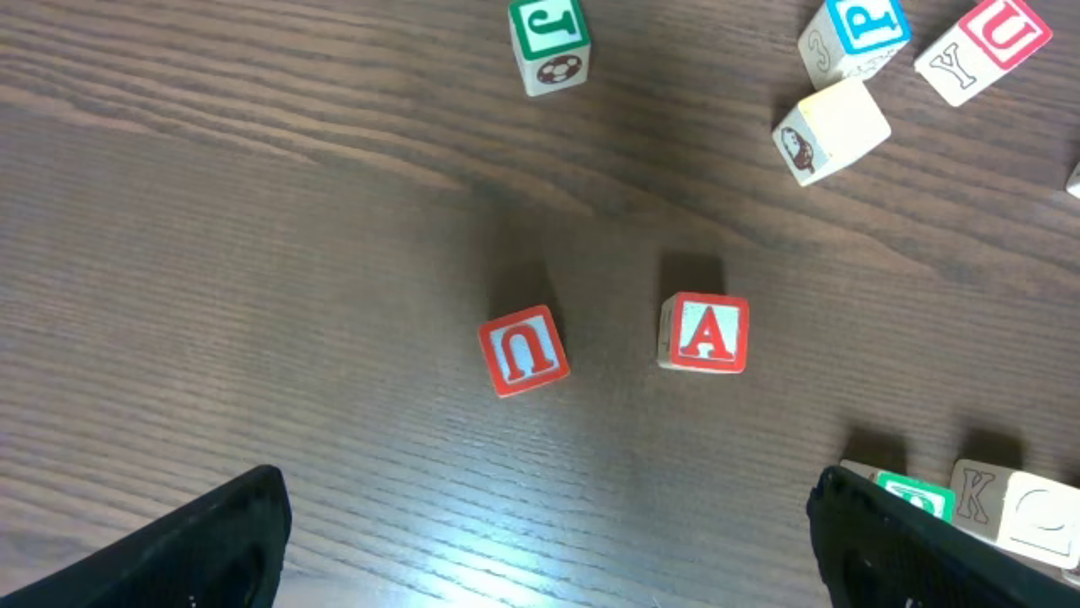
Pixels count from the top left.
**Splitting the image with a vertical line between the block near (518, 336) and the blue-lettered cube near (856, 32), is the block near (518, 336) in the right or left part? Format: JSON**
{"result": "left"}

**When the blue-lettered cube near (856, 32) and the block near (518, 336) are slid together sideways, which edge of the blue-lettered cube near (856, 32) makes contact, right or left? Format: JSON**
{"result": "left"}

